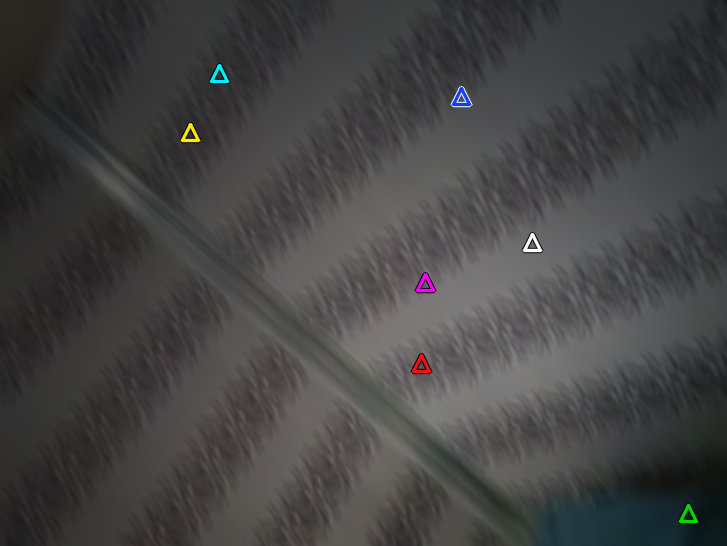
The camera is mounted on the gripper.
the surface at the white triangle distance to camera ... 33 in
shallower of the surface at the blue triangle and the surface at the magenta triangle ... the surface at the blue triangle
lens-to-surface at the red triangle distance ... 41 in
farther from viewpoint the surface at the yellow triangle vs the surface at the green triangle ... the surface at the yellow triangle
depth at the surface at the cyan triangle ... 34 in
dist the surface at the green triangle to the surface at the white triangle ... 11 in
